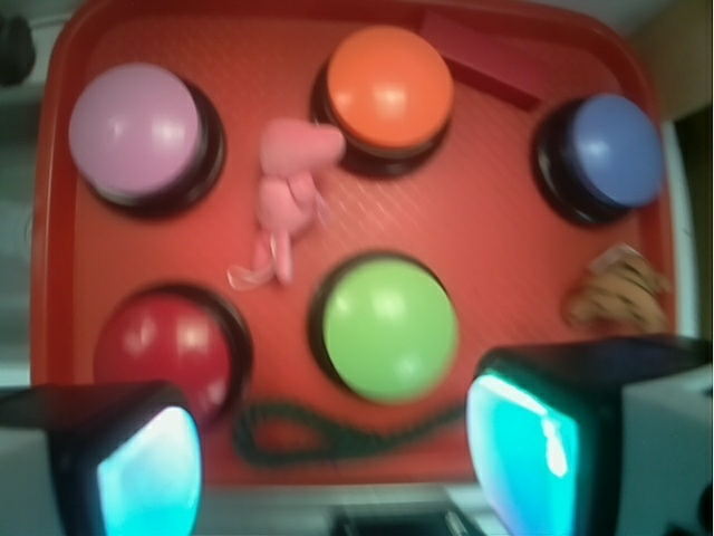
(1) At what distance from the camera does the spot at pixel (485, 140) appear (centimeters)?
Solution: Approx. 23.8cm
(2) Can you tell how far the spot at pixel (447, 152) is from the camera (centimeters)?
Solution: Approx. 23.5cm
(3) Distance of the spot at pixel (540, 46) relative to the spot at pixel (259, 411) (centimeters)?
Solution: Approx. 30.4cm
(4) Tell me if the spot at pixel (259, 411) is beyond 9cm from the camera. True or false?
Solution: True
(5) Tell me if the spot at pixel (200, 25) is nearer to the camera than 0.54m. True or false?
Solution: True
